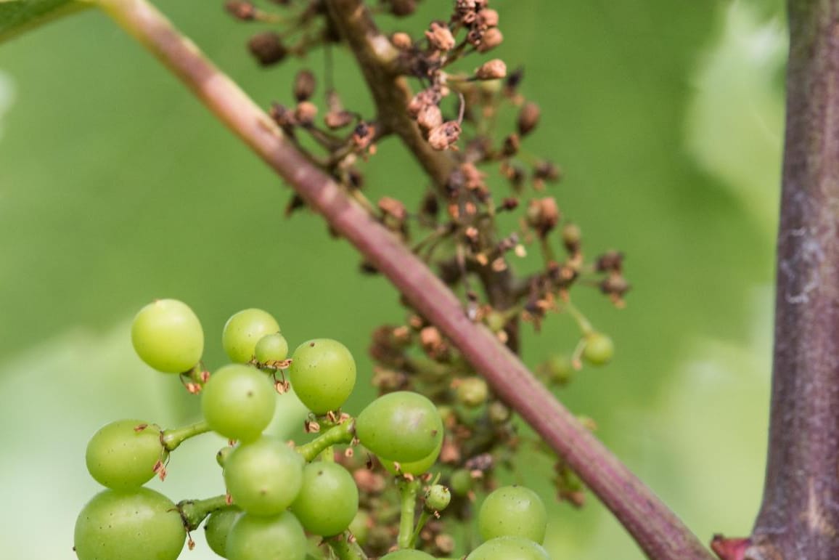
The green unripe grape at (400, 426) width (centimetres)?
1.0 centimetres
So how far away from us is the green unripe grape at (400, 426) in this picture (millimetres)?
214 millimetres
